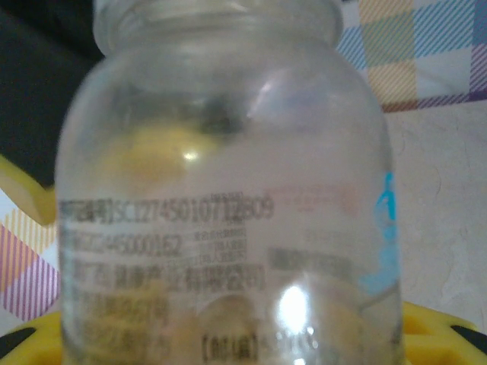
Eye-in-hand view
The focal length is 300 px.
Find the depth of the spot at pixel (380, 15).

55.0 cm.

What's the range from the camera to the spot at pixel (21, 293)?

49.2 cm.

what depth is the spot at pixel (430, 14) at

52.0 cm.

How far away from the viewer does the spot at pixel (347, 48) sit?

60.8 cm.

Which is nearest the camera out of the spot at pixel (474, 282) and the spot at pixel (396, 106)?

The spot at pixel (474, 282).

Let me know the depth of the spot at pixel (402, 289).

32.4 cm.

